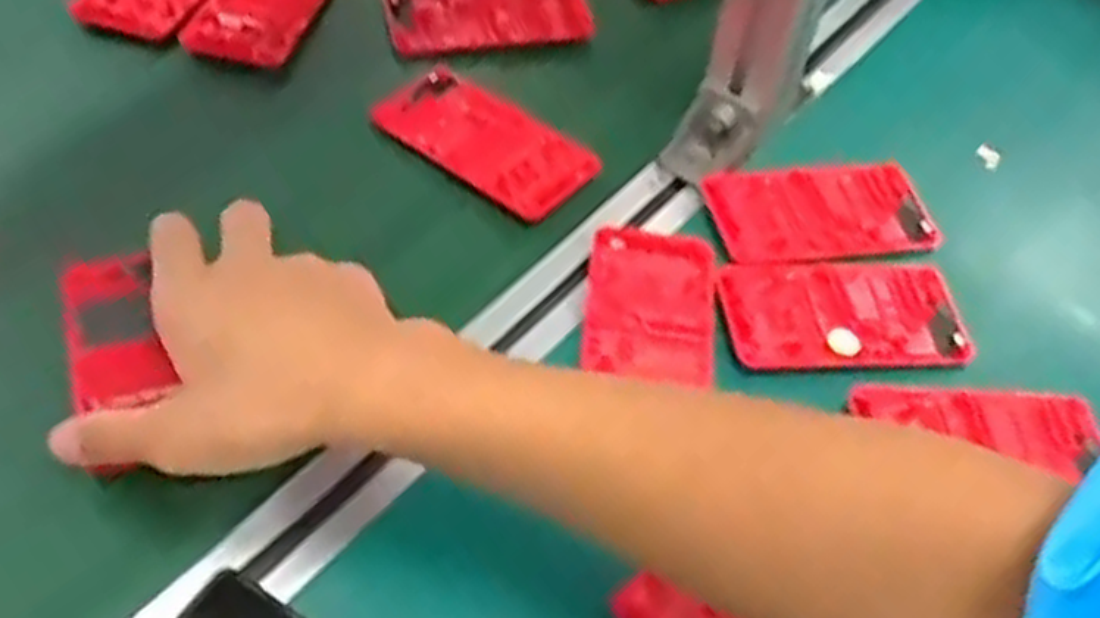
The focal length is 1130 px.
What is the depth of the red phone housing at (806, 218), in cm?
60.1
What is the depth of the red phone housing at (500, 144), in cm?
62.2
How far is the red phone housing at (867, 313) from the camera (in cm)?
56.2
